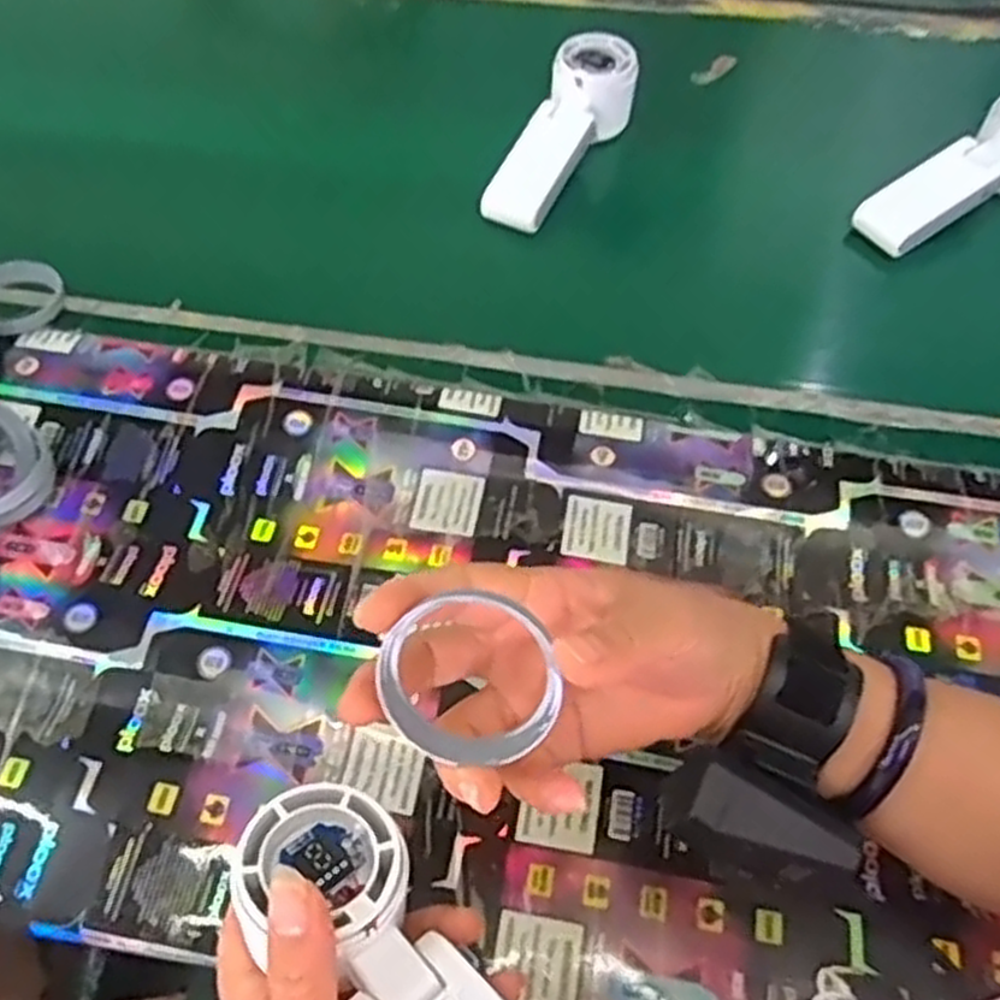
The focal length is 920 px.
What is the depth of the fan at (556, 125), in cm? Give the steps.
Edge pixels: (621, 37), (517, 232)
Actual size ≈ 15.5 cm
Size in pixels = √((621 - 517)² + (232 - 37)²) = 221 px
Distance from the camera = focal length · actual size / size in pixels = 920 · 15.5 / 221 = 64.5 cm
